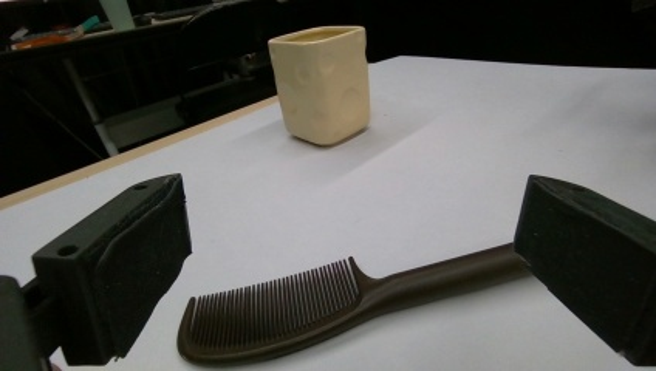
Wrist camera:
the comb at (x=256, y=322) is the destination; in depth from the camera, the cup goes closer
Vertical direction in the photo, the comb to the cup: up.
